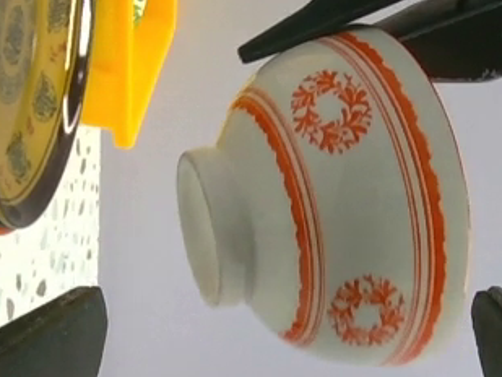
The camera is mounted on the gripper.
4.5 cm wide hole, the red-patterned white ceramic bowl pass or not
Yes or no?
No
